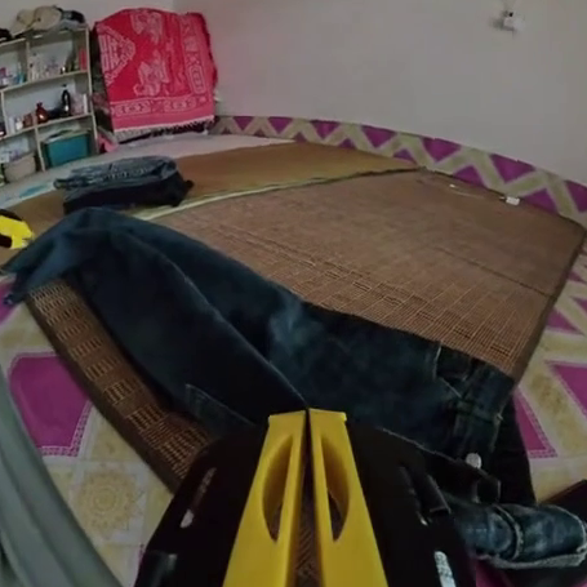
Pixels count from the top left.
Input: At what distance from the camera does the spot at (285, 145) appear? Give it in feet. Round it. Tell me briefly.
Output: 9 feet from the camera.
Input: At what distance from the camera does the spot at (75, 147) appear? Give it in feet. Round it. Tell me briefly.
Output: 10 feet from the camera.
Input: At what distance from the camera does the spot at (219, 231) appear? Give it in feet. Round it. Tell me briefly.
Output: 3 feet from the camera.
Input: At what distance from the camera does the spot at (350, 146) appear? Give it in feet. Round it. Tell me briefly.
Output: 9 feet from the camera.
